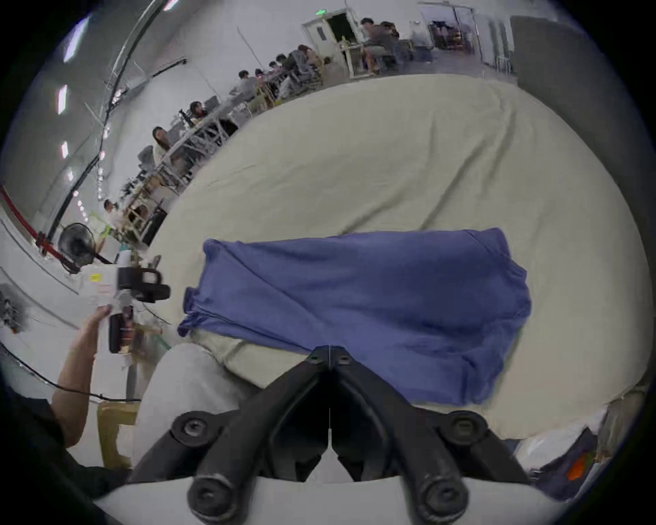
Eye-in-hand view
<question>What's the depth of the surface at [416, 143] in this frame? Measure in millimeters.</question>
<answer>Roughly 354 millimeters</answer>
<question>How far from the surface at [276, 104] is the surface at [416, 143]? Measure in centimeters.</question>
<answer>Roughly 498.5 centimeters</answer>
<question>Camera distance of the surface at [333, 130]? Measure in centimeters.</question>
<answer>Roughly 51.7 centimeters</answer>
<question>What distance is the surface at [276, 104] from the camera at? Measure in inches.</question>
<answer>Roughly 139.9 inches</answer>
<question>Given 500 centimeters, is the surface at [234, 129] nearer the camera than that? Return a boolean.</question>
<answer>True</answer>
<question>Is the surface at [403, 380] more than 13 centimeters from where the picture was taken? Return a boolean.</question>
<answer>True</answer>
